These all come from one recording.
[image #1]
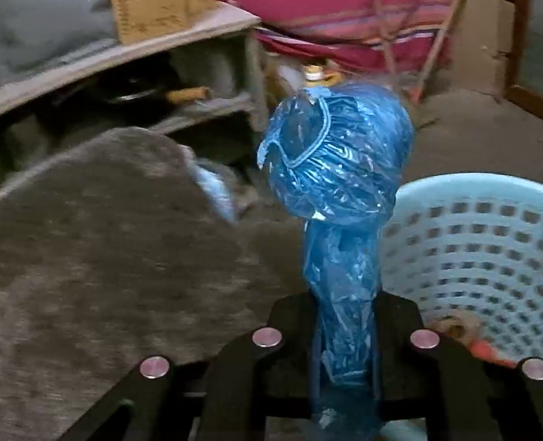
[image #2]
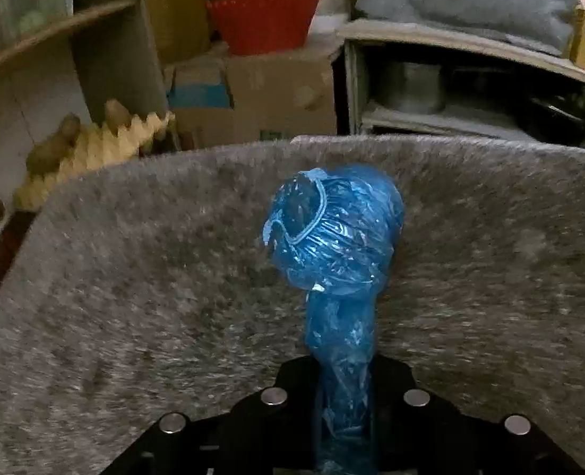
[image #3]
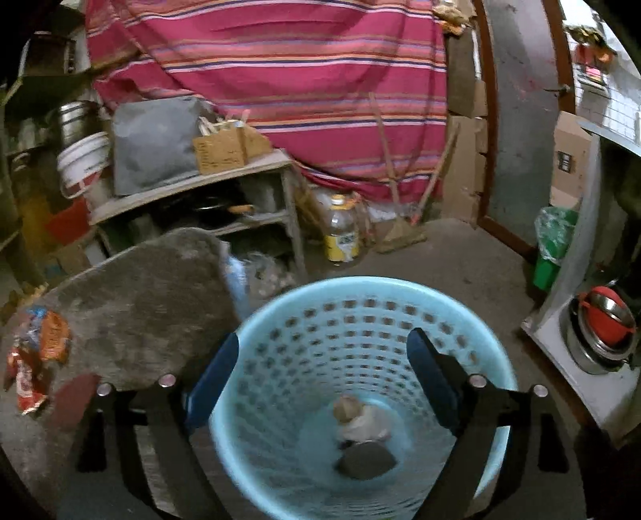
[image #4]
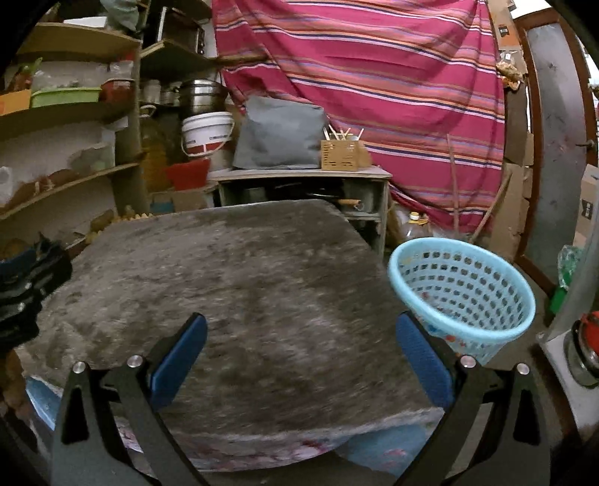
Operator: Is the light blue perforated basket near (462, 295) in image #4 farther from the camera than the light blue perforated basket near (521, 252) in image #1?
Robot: Yes.
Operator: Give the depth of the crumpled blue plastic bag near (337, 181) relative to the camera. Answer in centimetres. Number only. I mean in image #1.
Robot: 9.6
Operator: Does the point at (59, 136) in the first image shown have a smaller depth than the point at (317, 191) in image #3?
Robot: Yes.
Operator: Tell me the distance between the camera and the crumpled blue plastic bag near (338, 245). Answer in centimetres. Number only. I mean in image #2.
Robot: 10.2
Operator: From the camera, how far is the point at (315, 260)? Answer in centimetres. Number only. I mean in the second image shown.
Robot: 10.2
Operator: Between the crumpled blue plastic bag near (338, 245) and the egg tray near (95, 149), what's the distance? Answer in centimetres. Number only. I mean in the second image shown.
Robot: 62.9
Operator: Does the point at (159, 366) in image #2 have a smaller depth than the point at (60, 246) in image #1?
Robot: Yes.
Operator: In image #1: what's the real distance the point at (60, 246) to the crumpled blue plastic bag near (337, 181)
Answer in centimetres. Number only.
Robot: 30.6
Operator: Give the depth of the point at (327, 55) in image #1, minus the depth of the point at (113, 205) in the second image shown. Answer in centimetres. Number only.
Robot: 93.4
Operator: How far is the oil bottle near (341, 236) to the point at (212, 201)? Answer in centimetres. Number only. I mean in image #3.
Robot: 55.6
